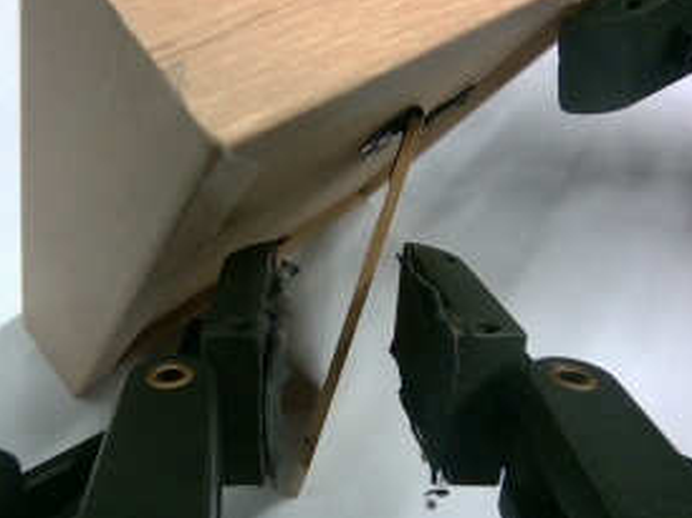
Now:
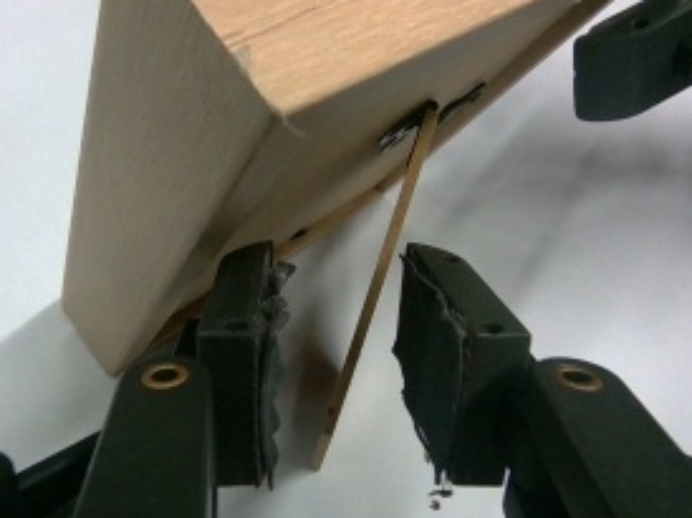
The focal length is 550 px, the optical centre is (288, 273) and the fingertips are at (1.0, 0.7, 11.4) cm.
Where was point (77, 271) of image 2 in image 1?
[32, 289]
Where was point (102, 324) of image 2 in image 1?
[63, 343]
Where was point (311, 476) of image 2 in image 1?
[291, 501]
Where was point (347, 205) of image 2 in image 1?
[330, 211]
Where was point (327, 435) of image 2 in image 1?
[304, 465]
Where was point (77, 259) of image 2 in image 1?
[30, 277]
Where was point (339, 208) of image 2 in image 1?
[321, 211]
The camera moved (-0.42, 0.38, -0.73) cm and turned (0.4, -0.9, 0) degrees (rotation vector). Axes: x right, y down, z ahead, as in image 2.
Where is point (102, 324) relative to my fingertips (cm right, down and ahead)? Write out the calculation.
In image 1: (63, 343)
Lens distortion: small
Corrected for the turn = (63, 343) rotated by (-0.4, 0.9, 0) degrees = (73, 346)
Disparity in x = 73 - 102 = -29 px
Pixels from centre = 73 - 288 = -215 px
Depth = (focal length * move right - pixels from centre * move ahead) / disparity = (550 * (-0.42) - (-215) * (-0.73)) / (-29) = (-231 - 156.95) / (-29) = -387.95 / (-29) = 13.4 cm
Right of the camera = (x - centre x) * depth / focal length = (102 - 288) * 13.4 / 550 = -4.5 cm
Down from the camera = (y - centre y) * depth / focal length = (324 - 273) * 13.4 / 550 = 1.2 cm
Offset = (right, down, depth) - fingertips = (-4.5, 1.2, 13.4) - (1.0, 0.7, 11.4) = (-5.5, 0.5, 2.0) cm
Would the fingertips close on that exact spot? no
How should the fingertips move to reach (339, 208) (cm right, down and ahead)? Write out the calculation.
In image 1: (321, 211)
Lens distortion: small
Corrected for the turn = (321, 211) rotated by (-0.4, 0.9, 0) degrees = (330, 215)
Disparity in x = 330 - 339 = -9 px, too small to triangulate
Depth by eye ~ 18.4 cm
Right of the camera = (x - centre x) * depth / focal length = (339 - 288) * 18.4 / 550 = 1.7 cm
Down from the camera = (y - centre y) * depth / focal length = (208 - 273) * 18.4 / 550 = -2.2 cm
Offset = (right, down, depth) - fingertips = (1.7, -2.2, 18.4) - (1.0, 0.7, 11.4) = (0.7, -2.9, 7.0) cm
Would the fingertips close on that exact spot? no
